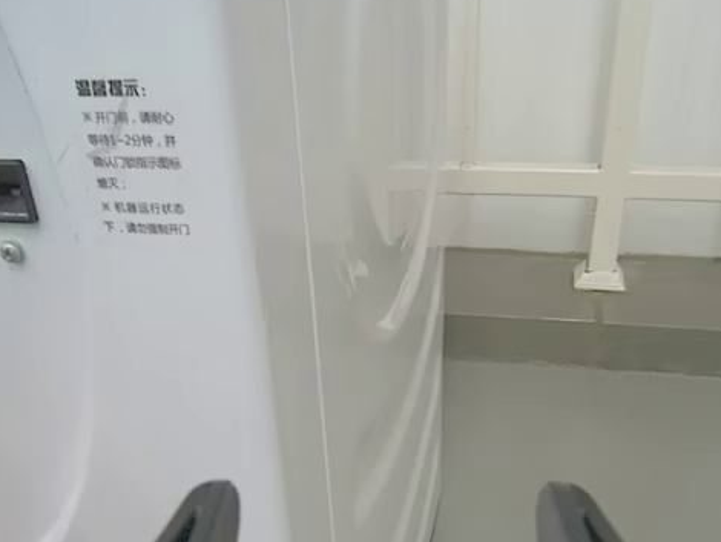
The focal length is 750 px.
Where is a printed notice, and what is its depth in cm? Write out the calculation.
Position in the image: (135, 149)
Edges: (123, 79), (150, 237)
Apparent span = sqrt((150 - 123)^2 + (237 - 79)^2) = 160 px
Actual span ≈ 4.6 cm
Depth = focal length * actual span / apparent span = 750 * 4.6 / 160 = 21.6 cm
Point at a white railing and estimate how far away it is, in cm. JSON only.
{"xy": [612, 185], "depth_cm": 94.9}
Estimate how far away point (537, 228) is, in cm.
107.7
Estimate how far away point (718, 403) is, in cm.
91.0
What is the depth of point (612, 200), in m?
0.959
